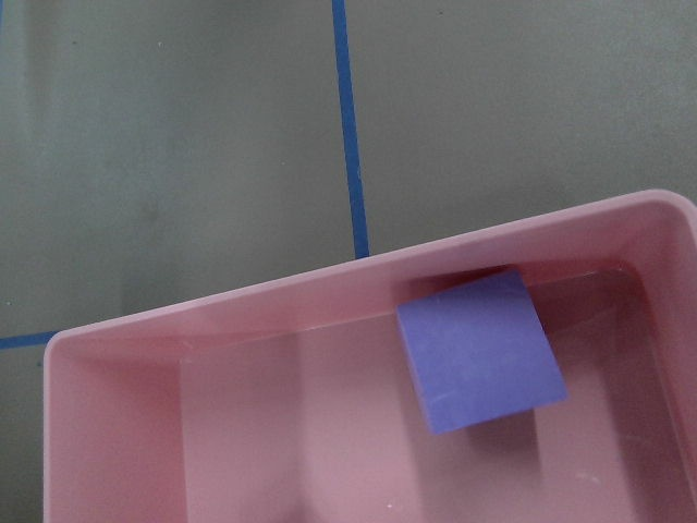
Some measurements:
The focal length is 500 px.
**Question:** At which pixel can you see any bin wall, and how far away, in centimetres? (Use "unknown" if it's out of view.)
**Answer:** (x=217, y=316), 27.6 cm

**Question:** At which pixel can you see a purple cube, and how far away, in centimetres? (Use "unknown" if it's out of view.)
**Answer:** (x=479, y=350), 23.5 cm

